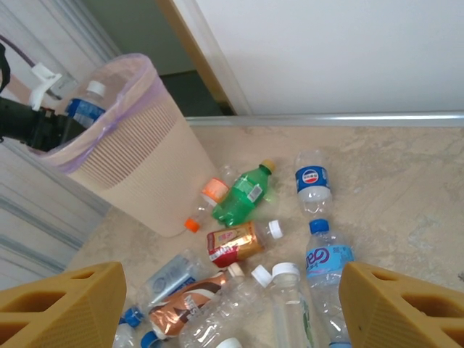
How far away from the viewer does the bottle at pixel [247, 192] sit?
The bottle at pixel [247, 192] lies at roughly 53.9 centimeters from the camera.
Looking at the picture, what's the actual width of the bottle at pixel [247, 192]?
The physical width of the bottle at pixel [247, 192] comes out to 5.7 centimeters.
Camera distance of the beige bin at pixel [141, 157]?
From where the picture was taken, the beige bin at pixel [141, 157] is about 47.9 centimeters away.
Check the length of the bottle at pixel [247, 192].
The actual length of the bottle at pixel [247, 192] is close to 15.9 centimeters.
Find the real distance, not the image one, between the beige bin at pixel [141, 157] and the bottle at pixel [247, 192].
In the real scene, the beige bin at pixel [141, 157] and the bottle at pixel [247, 192] are separated by 20.2 centimeters, point to point.
